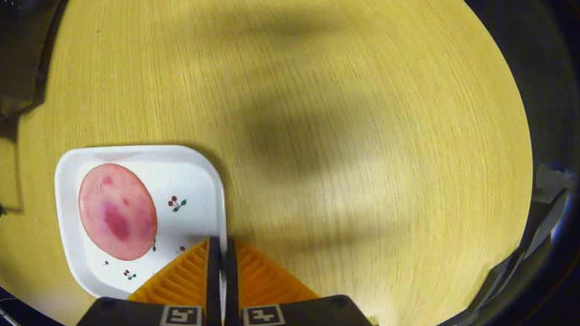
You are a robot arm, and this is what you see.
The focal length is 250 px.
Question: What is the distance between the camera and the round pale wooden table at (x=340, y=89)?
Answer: 14.7 cm

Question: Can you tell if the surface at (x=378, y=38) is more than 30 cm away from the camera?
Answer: no

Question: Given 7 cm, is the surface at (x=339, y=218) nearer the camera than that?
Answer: no

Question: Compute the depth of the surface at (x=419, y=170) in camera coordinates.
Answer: 14.8 cm

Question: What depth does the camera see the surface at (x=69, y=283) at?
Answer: 15.7 cm

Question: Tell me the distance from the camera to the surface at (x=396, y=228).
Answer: 14.9 cm

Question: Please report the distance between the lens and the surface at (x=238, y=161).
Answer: 14.9 cm

